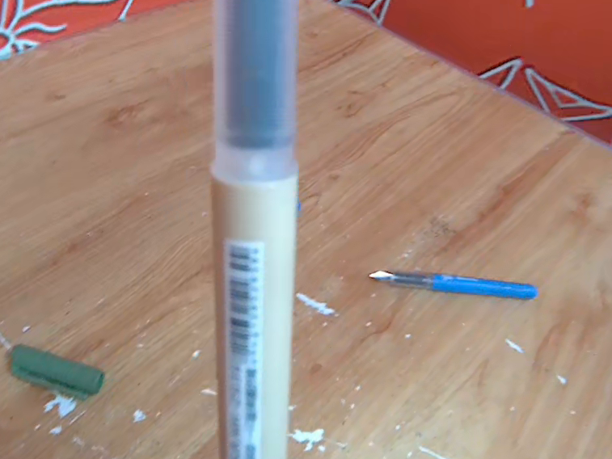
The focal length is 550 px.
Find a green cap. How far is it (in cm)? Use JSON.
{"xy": [56, 372], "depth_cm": 32.5}
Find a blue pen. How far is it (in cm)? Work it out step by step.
Pixel: (465, 283)
Opposite edges: (369, 277), (537, 292)
Span in the image = √((537 - 369)² + (292 - 277)²) = 169 px
Actual span ≈ 12.5 cm
Distance = focal length · actual span / span in the image = 550 · 12.5 / 169 = 40.7 cm
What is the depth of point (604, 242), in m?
0.463
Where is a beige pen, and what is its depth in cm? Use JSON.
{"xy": [255, 222], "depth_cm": 7.2}
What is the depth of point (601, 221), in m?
0.480
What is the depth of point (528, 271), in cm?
43.1
